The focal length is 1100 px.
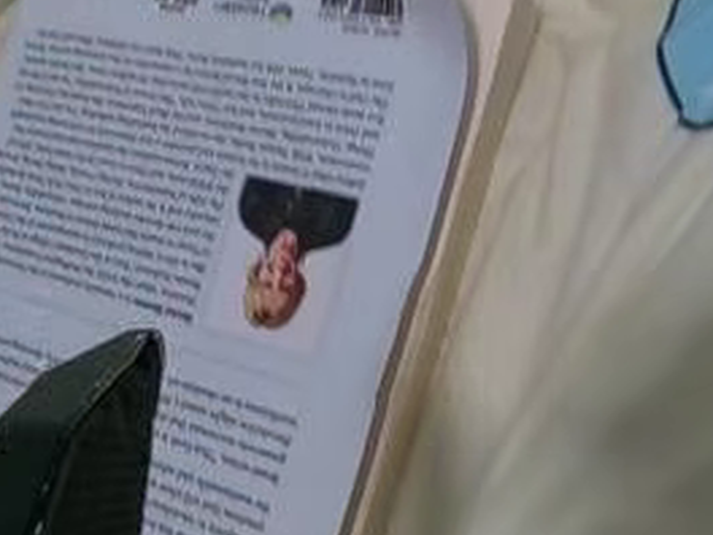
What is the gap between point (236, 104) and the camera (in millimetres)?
247

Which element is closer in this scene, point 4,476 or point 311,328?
point 4,476

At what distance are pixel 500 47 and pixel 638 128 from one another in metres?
0.035

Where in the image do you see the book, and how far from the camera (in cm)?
(212, 322), 23.4 cm

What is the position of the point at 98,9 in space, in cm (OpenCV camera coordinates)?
(-6.4, -6.4, 26.9)

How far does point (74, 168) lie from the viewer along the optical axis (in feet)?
0.845

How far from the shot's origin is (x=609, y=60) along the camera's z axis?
0.752 feet

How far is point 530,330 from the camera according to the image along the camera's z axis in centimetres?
21.6

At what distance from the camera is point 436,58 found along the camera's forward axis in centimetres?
23.2

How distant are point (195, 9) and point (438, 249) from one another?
88mm

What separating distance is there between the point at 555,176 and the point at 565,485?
0.063 m

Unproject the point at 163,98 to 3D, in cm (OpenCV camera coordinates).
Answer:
(-4.5, -4.0, 25.5)

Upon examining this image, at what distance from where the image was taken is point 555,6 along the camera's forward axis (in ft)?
0.784

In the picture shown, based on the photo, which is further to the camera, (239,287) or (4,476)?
(239,287)

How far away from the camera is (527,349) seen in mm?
215

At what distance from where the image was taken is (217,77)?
0.824 ft

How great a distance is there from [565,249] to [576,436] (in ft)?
0.128
